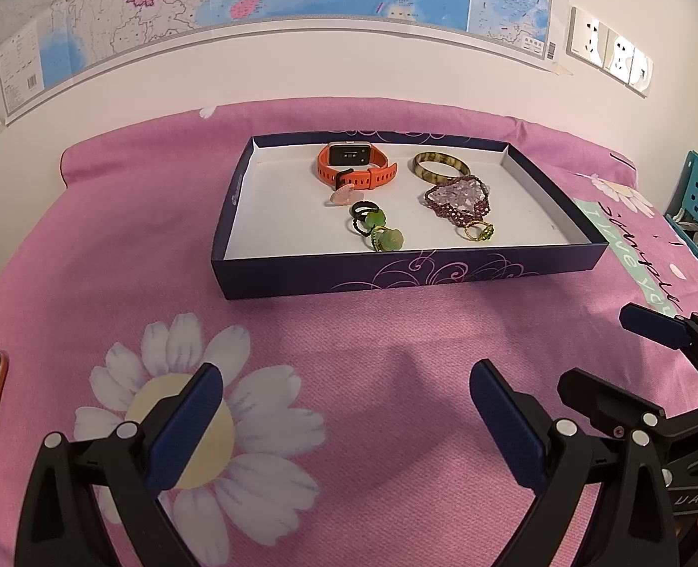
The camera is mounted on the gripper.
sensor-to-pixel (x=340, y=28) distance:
27.6 centimetres
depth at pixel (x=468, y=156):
31.7 centimetres
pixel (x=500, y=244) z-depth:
22.4 centimetres
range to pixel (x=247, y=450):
11.9 centimetres
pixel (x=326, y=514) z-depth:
10.2 centimetres
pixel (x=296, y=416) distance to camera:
13.4 centimetres
